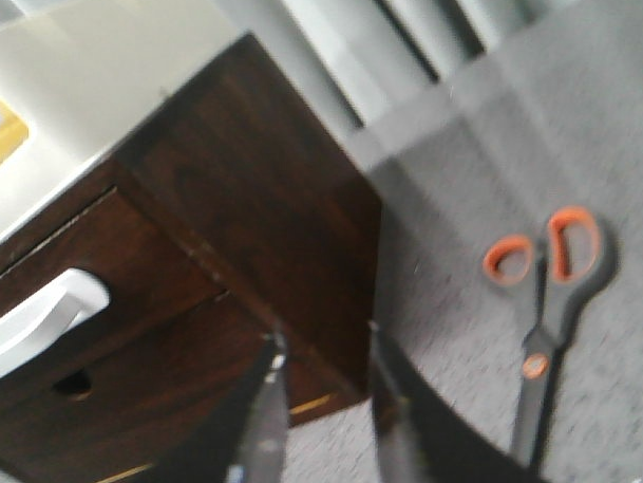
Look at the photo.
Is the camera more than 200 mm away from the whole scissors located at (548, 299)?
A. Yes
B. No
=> A
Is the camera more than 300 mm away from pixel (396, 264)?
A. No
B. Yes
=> B
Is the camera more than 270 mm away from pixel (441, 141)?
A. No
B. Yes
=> B
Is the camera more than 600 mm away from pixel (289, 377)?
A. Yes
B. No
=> B
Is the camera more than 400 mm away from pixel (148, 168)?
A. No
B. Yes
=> A
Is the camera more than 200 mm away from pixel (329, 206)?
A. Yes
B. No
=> A
